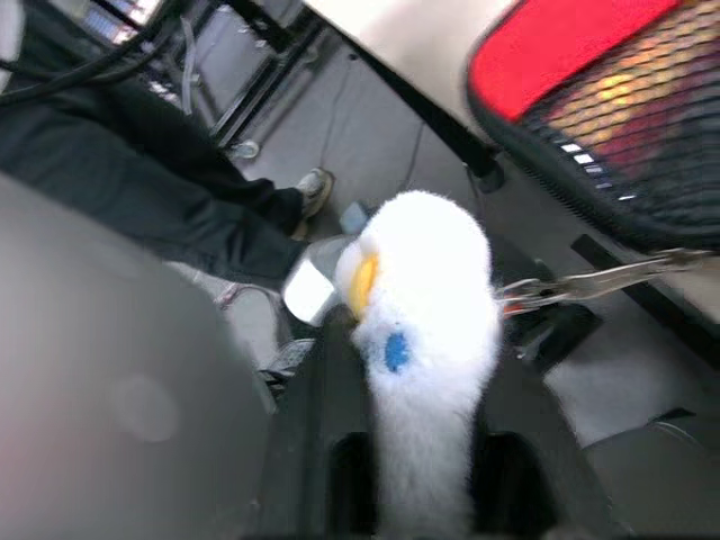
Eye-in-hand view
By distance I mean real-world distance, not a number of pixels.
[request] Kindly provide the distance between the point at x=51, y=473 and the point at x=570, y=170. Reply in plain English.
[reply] About 0.171 meters.
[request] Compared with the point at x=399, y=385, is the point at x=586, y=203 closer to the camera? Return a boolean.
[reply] false
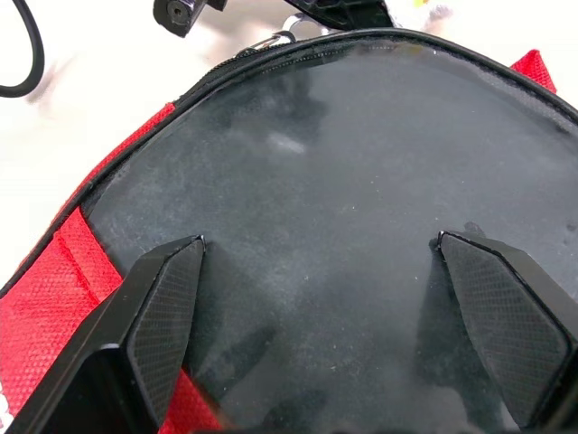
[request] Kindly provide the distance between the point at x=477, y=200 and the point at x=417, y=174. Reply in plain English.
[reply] About 0.020 meters.
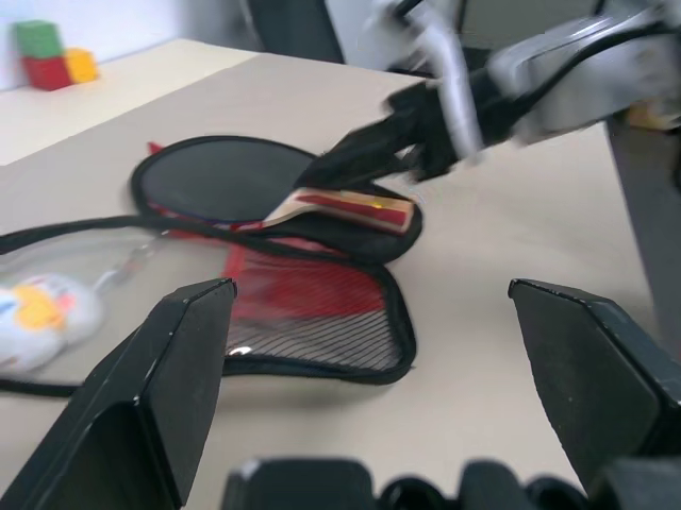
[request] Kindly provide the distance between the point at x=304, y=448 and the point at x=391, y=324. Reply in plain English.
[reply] About 0.096 meters.
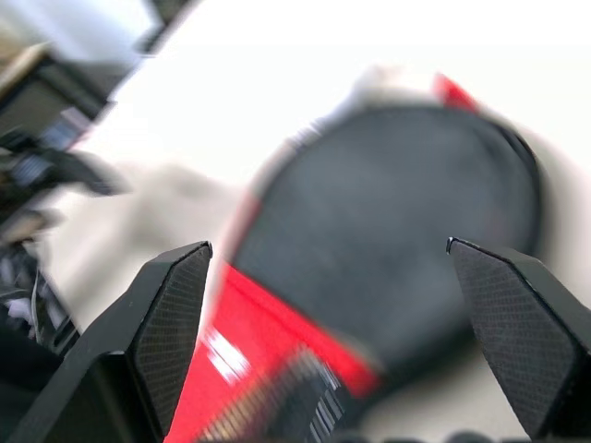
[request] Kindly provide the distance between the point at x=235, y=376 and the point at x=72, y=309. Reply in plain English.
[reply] About 0.242 meters.
